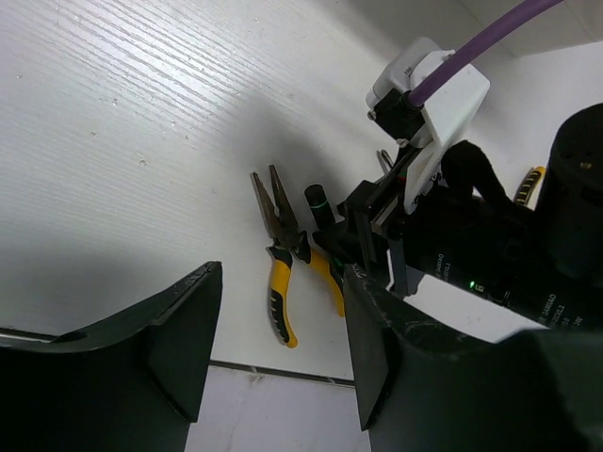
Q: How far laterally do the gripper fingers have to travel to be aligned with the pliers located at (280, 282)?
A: 0.7 cm to the left
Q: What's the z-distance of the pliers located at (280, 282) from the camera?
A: 31.3 cm
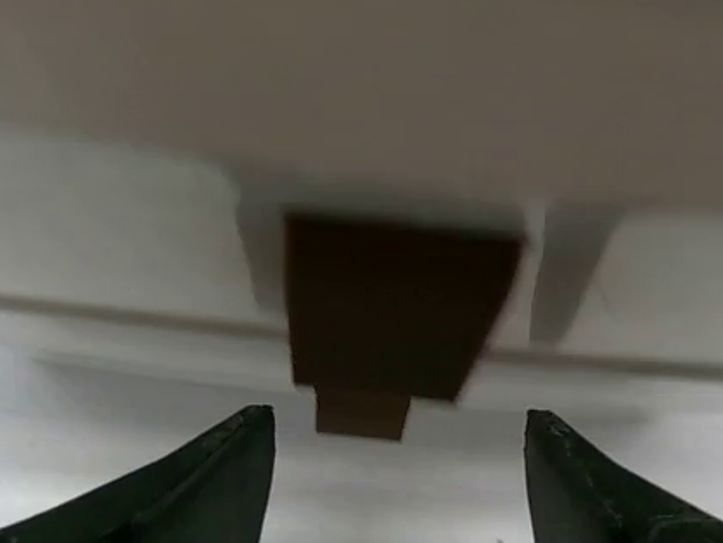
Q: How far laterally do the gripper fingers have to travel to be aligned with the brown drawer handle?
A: 0.3 cm to the right
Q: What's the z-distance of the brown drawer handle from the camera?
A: 7.1 cm
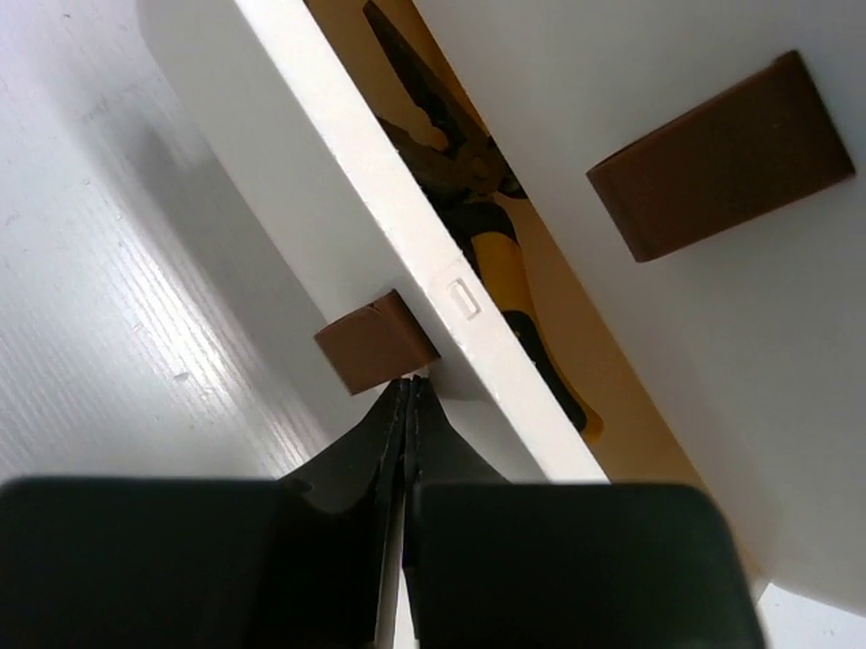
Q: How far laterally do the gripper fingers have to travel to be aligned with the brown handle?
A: 0.8 cm to the left
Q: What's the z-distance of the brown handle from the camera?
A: 12.9 cm
